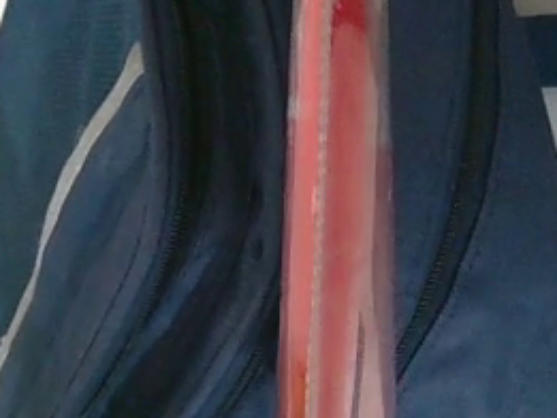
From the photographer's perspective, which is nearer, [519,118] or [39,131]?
[519,118]

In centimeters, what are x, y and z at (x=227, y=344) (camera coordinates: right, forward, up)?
(-1.3, 21.7, -3.6)

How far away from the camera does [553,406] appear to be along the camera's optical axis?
24.1cm

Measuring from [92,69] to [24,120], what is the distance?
69 millimetres

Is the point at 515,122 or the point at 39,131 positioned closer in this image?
the point at 515,122

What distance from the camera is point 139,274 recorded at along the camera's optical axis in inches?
8.40

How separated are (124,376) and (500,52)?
145mm

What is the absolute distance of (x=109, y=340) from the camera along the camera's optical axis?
0.763 ft

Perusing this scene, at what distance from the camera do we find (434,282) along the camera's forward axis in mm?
222

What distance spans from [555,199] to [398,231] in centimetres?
5.7

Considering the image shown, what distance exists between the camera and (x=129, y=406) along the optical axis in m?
0.256

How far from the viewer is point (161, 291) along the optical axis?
0.719ft

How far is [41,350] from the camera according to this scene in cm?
29.8

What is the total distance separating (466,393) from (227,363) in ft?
0.225

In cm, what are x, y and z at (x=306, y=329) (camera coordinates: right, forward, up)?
(0.3, 9.3, -1.3)

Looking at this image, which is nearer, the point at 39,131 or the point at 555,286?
the point at 555,286

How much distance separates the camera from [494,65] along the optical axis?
24.1 cm

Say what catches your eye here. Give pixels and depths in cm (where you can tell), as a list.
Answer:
- bag (148, 158): 21.9 cm
- red packet (336, 178)
